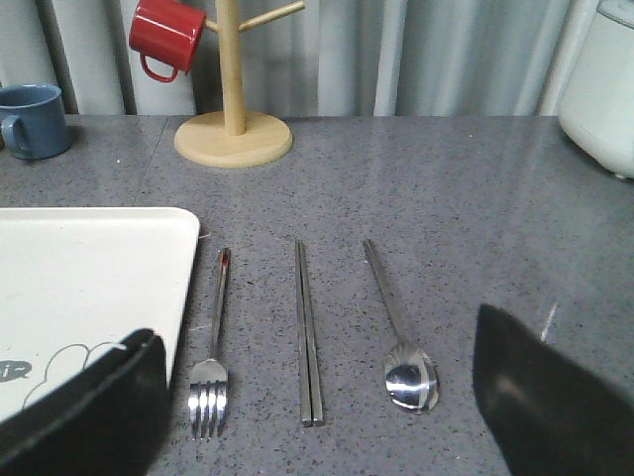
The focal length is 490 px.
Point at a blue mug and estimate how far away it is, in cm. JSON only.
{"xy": [32, 108], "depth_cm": 53.8}
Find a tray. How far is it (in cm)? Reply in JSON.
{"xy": [91, 275], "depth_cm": 41.3}
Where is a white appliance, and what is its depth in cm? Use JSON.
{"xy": [597, 101], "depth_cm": 57.4}
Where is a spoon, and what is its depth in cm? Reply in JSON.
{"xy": [410, 372], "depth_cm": 34.2}
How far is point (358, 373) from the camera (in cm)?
34.3
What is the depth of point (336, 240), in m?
0.47
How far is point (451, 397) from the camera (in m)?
0.33
